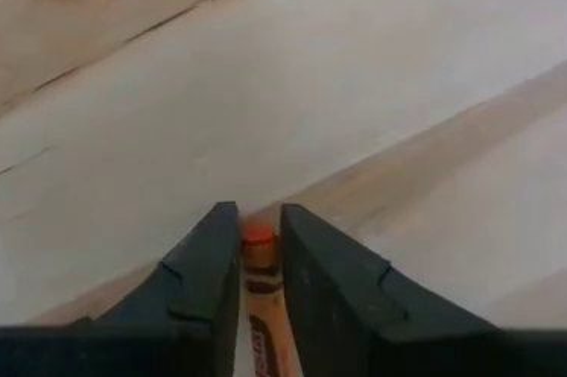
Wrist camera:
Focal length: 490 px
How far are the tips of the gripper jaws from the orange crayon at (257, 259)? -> About 0.8 centimetres.
